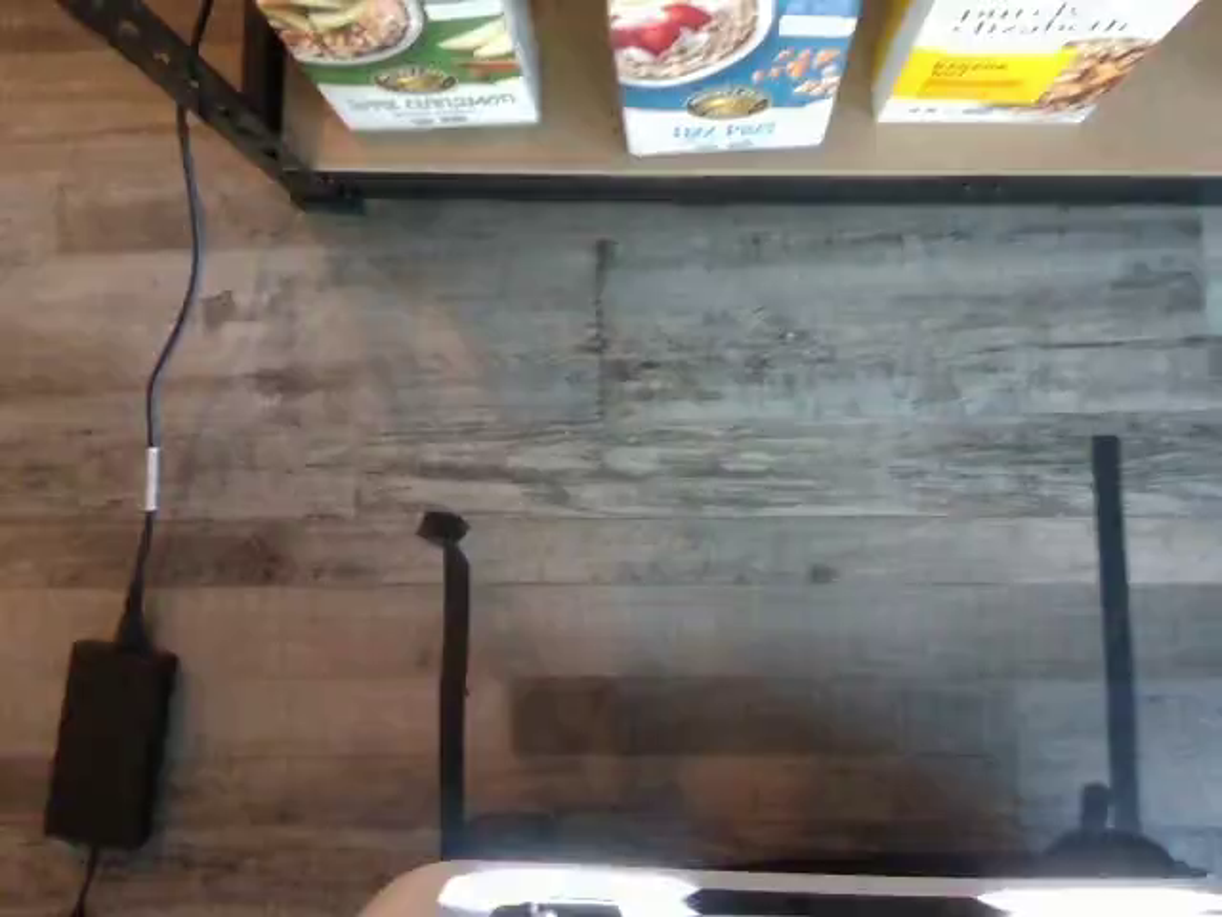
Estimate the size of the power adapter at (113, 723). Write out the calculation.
Actual span ≈ 14.3 cm
Edges: (94, 849), (126, 647)
Span in the image = √((126 − 94)² + (849 − 647)²) = 205 px
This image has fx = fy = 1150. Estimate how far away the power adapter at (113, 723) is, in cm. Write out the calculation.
Depth = focal length × actual span / span in the image = 1150 × 14.3 / 205 = 80.2 cm
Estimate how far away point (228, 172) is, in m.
0.850
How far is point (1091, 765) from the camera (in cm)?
79.0
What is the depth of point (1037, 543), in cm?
79.9
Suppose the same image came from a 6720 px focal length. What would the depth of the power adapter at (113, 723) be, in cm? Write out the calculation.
Depth = focal length × actual span / span in the image = 6720 × 14.3 / 205 = 468.8 cm
